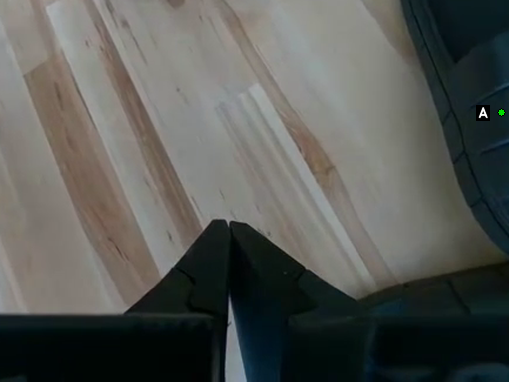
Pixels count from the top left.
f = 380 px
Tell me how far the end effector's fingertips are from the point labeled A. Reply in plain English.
Something like 15.3 cm.
